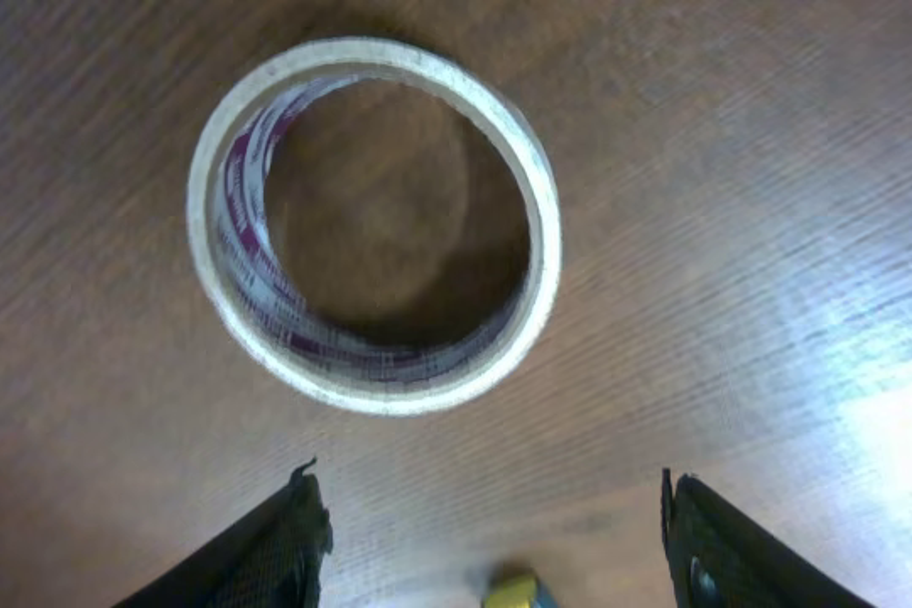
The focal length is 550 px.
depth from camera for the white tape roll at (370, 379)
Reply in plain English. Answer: The white tape roll lies at roughly 15 centimetres from the camera.
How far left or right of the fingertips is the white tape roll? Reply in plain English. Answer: The TCP must translate sideways to align with the white tape roll, by 4 centimetres left.
